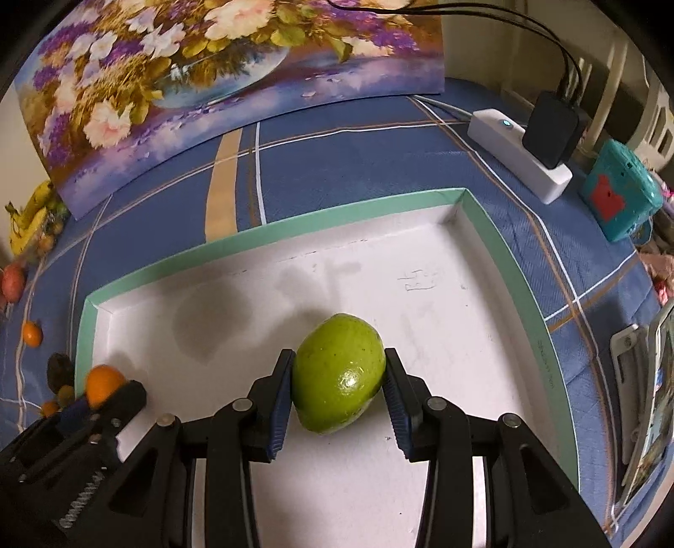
When you look at this picture and think about how far things are from the camera, which would you say is nearer, the white power strip at [492, 130] or the tray at [202, 322]? Answer: The tray.
How much jaw opening does the green fruit at [340, 362] require? Answer: About 3.5 cm.
Let me know the depth of the green fruit at [340, 362]. Answer: About 9.3 cm.
